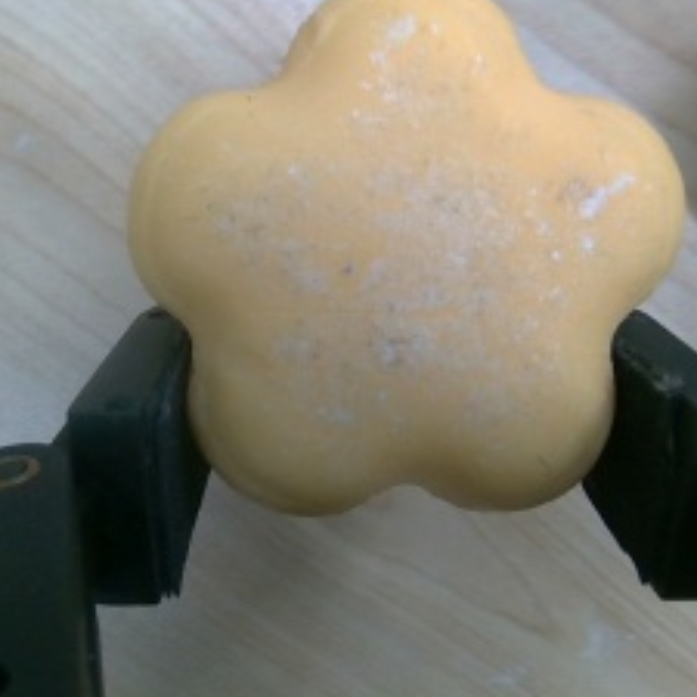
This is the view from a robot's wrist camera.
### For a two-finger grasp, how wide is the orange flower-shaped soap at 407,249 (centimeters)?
Approximately 6.0 cm.

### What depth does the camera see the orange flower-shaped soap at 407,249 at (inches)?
2.8 in from the camera.

